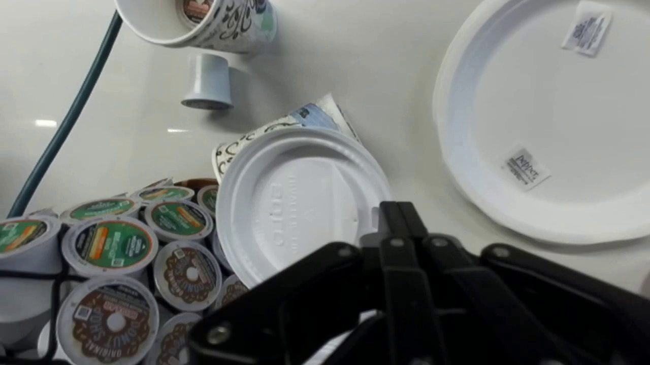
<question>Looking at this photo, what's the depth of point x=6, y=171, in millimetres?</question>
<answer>491</answer>
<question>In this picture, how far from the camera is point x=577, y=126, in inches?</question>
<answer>12.2</answer>
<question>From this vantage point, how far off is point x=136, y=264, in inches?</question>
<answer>9.0</answer>
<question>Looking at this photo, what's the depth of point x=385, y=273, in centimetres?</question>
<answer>10.2</answer>
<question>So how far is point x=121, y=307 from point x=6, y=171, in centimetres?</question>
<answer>42.2</answer>
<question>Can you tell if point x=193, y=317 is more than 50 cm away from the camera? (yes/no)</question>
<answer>No</answer>
